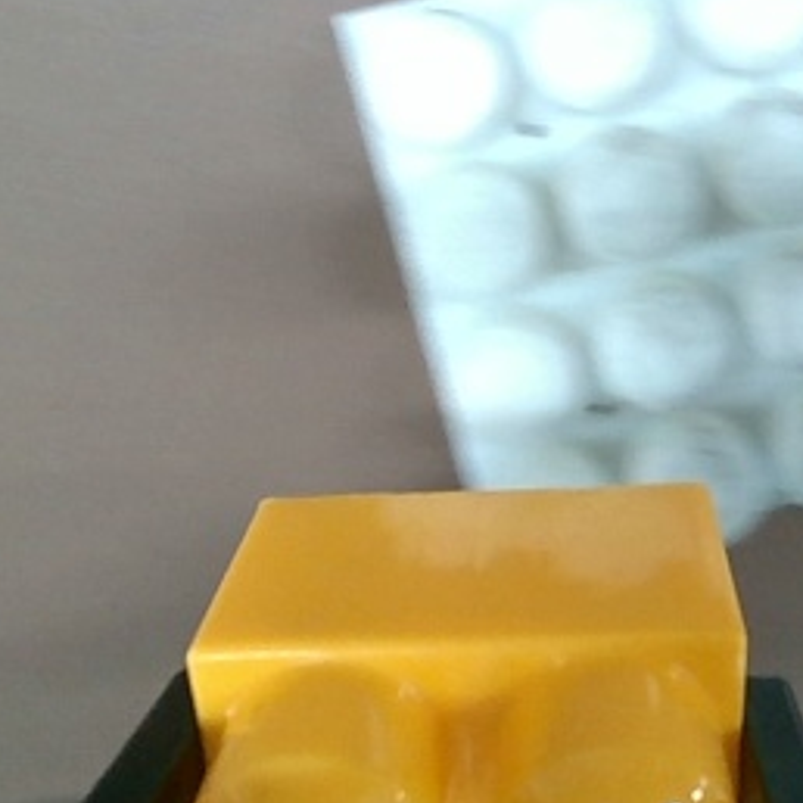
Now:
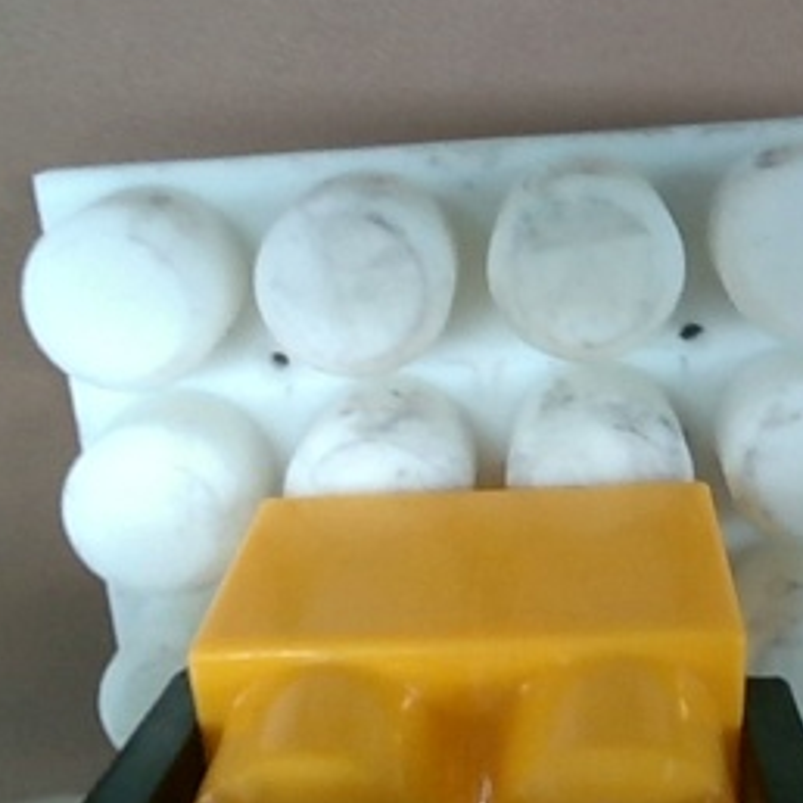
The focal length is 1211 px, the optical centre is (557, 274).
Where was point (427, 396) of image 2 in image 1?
[647, 133]
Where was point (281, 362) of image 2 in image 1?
[534, 129]
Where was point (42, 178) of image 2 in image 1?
[341, 21]
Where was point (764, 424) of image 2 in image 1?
out of view
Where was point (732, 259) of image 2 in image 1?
out of view
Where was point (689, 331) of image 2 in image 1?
out of view
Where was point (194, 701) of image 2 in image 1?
on the gripper
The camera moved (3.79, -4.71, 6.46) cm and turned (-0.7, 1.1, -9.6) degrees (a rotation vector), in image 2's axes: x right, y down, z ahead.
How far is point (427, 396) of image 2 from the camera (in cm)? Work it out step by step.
Same point in image 1: (647, 133)
Lens distortion: small
Corrected for the turn = (647, 133) rotated by (0.7, -1.1, 9.6) degrees = (647, 133)
Disparity in y = 133 − 396 = -263 px
Pixels from centre = 133 − 274 = -141 px
Depth = (focal length × move down − pixels from centre × move ahead) ÷ disparity = (1211 × (-4.71) − (-141) × 6.46) ÷ (-263) = (-5703.81 − (-910.86)) ÷ (-263) = -4792.95 ÷ (-263) = 18.2 cm
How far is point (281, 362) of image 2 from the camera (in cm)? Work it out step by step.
Same point in image 1: (534, 129)
Lens distortion: small
Corrected for the turn = (534, 129) rotated by (0.7, -1.1, 9.6) degrees = (537, 110)
Disparity in x = 537 − 281 = 256 px
Pixels from centre = 537 − 557 = -20 px
Depth = (focal length × move right − pixels from centre × move ahead) ÷ disparity = (1211 × 3.79 − (-20) × 6.46) ÷ 256 = (4589.69 − (-129.2)) ÷ 256 = 4718.89 ÷ 256 = 18.4 cm
